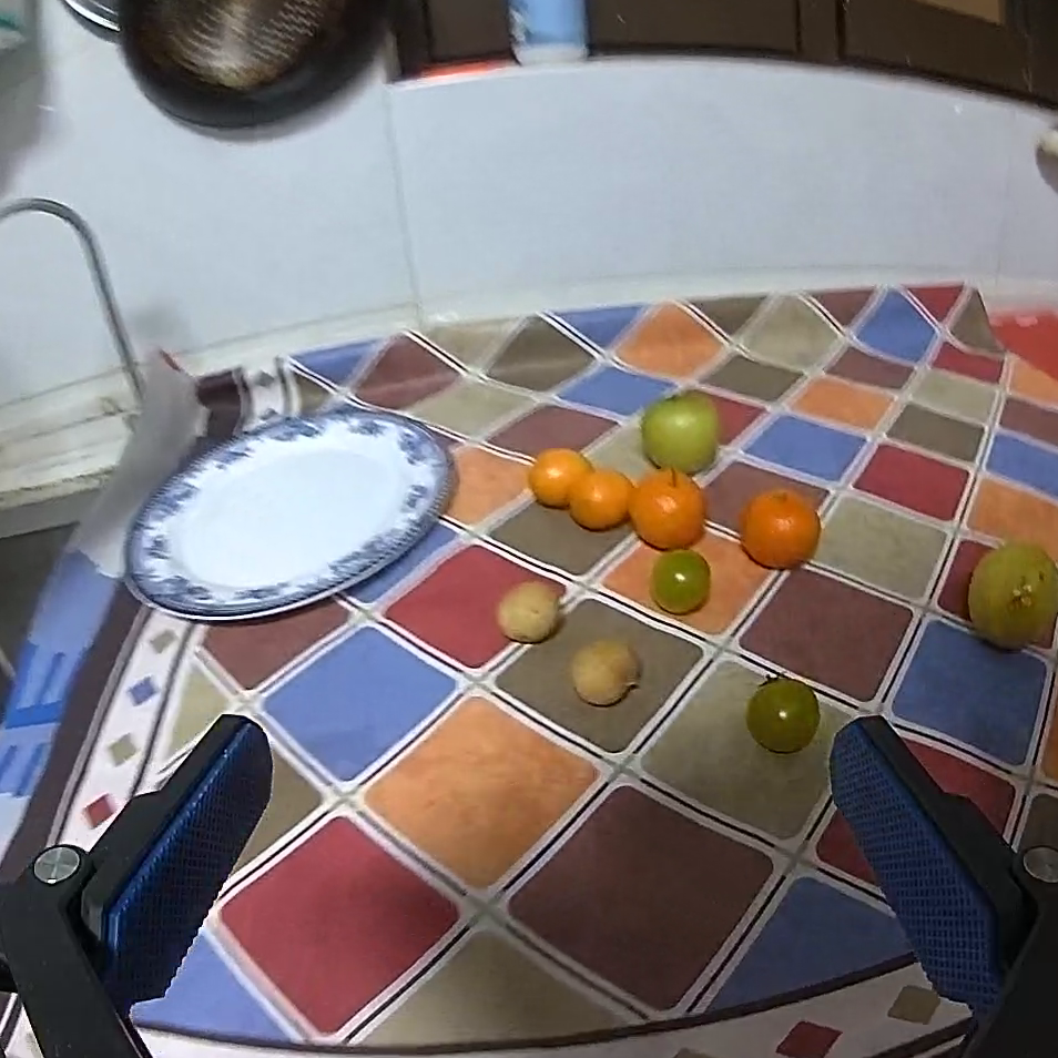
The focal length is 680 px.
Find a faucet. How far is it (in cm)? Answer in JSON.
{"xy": [19, 206], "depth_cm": 31.2}
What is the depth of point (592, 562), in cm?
35.0
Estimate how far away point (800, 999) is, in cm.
16.7
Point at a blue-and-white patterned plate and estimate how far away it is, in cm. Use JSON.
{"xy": [291, 511], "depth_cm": 40.8}
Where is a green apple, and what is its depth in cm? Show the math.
Pixel: (679, 431)
Edge pixels: (641, 431), (719, 431)
Apparent size = 719 − 641 = 78 px
True size ≈ 4.6 cm
Distance from the camera = focal length × true size / apparent size = 680 × 4.6 / 78 = 40.1 cm
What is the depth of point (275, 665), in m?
0.306
